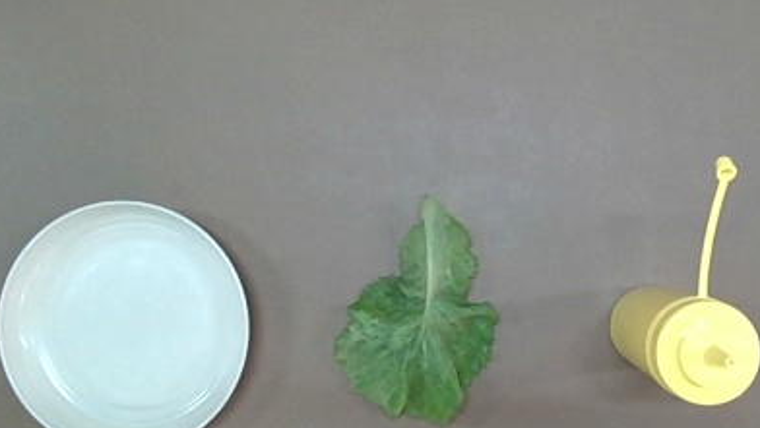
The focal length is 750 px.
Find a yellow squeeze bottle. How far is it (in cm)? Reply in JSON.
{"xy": [689, 345], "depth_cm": 42.8}
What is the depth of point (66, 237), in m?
0.586
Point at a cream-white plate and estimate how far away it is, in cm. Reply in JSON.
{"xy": [123, 328], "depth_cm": 59.5}
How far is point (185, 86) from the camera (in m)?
0.602
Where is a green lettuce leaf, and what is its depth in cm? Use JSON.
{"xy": [419, 336], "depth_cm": 58.0}
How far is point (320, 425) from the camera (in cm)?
60.1
